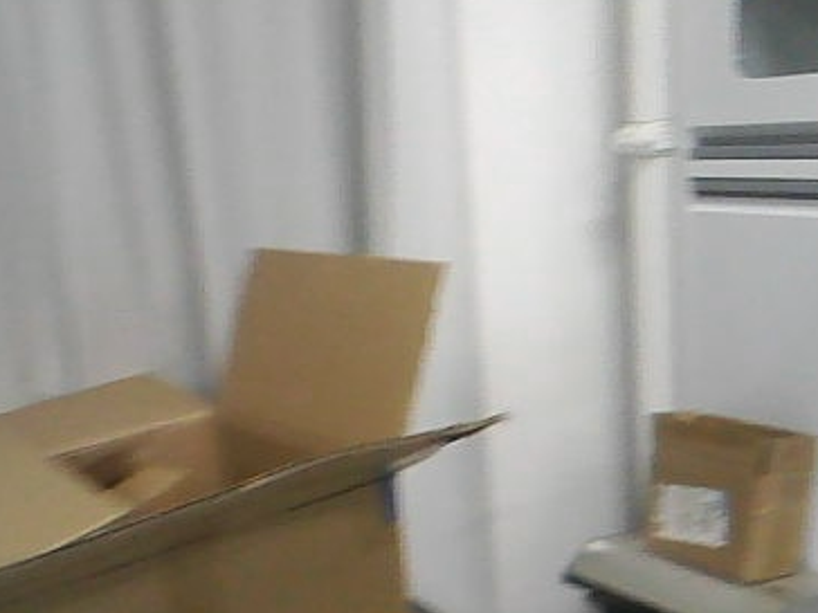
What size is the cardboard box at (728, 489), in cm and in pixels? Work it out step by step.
True size ≈ 21.4 cm
Edge pixels: (717, 576), (738, 420)
Size in pixels = sqrt((738 - 717)^2 + (576 - 420)^2) = 157 px
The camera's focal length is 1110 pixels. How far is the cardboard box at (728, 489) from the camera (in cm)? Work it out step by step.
Distance from the camera = focal length * true size / size in pixels = 1110 * 21.4 / 157 = 151.3 cm
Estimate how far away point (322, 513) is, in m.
1.07
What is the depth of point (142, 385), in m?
1.54
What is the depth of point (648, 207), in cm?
166.0
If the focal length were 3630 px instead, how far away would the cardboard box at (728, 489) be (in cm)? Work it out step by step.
Distance from the camera = focal length * true size / size in pixels = 3630 * 21.4 / 157 = 494.8 cm
